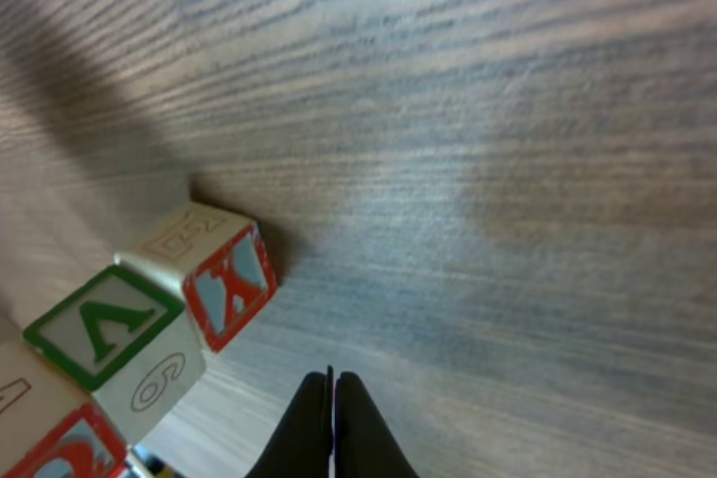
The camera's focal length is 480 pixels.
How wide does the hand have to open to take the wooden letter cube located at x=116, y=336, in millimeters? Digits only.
39
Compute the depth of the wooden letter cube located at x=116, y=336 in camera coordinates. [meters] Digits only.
0.116
